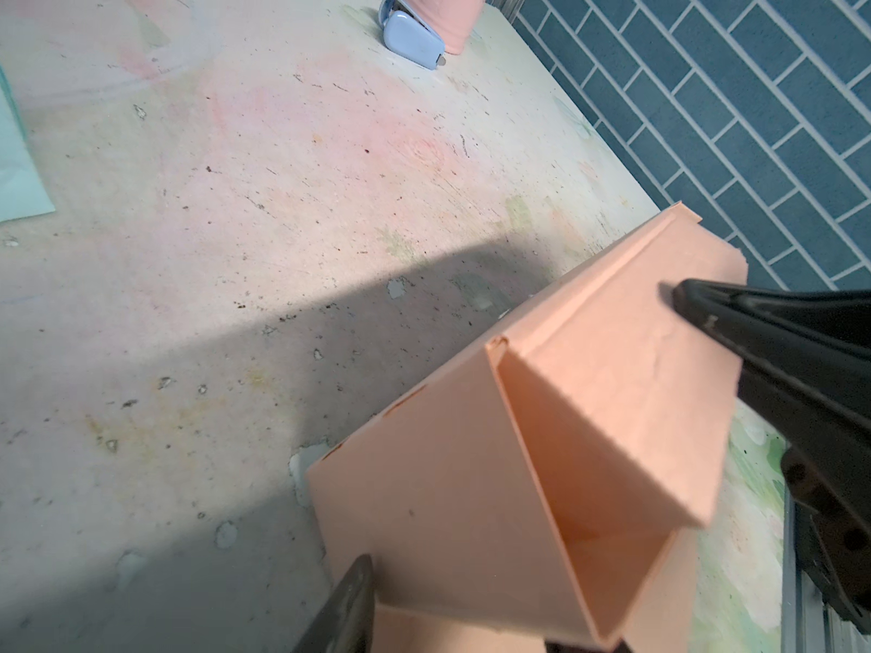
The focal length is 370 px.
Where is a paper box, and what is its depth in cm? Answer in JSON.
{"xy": [576, 402], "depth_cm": 5.8}
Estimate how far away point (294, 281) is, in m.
0.17
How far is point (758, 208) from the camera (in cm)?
55.3
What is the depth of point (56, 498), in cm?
10.1
